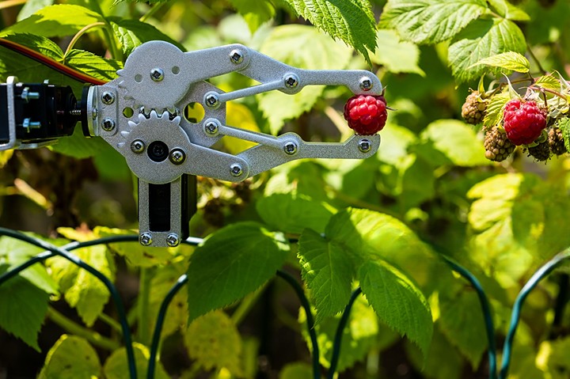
distance from the green leaf seen at (381, 241) to the ripe red raspberry seen at (523, 121) (cm) ... 10.7
closer: the green leaf seen at (381, 241) or the ripe red raspberry seen at (523, 121) ... ripe red raspberry
the berry cluster seen at (516, 126) camera depth (cm) ... 46.3
lens-to-point (11, 308) distance (cm) ... 56.8
camera range to point (561, 117) (cm) ... 48.1
camera depth of point (210, 96) (cm) ... 45.9
